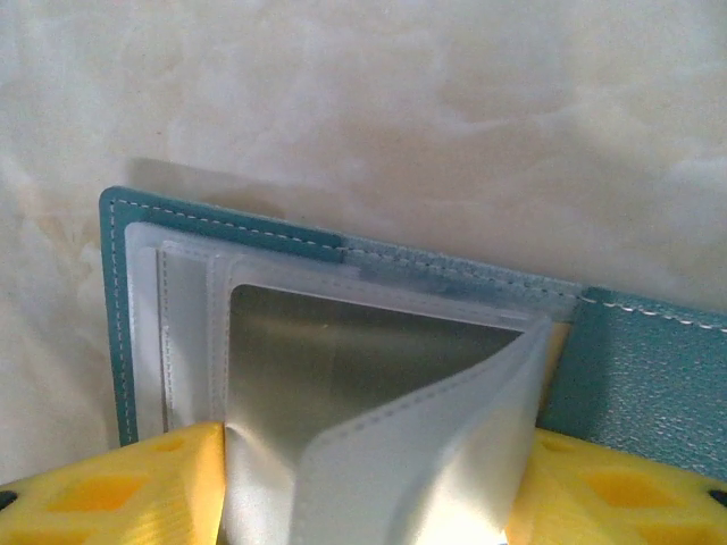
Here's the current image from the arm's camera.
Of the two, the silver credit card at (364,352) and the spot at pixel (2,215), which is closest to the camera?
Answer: silver credit card at (364,352)
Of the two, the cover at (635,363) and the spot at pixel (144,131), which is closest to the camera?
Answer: cover at (635,363)
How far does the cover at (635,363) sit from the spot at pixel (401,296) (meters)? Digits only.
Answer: 0.043
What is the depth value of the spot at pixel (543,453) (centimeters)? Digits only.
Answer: 7.6
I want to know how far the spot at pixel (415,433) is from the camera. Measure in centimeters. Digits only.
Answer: 7.5
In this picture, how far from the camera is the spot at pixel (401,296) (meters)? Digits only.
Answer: 0.082
